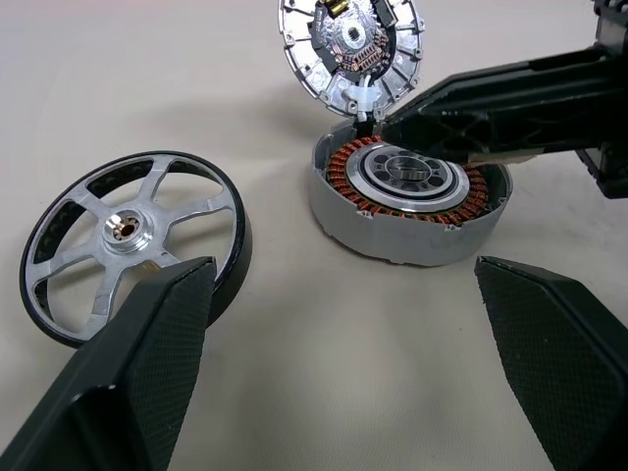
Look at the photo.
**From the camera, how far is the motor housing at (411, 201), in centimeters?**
Somewhere near 16.8 centimeters.

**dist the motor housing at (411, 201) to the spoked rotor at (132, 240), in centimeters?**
It's about 11.4 centimeters.

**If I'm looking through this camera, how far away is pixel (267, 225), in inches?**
7.3 inches from the camera.

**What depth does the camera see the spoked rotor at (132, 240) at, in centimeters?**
It's 14.7 centimeters away.

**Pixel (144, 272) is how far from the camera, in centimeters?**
Looks like 16.1 centimeters.

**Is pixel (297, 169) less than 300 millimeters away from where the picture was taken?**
Yep.

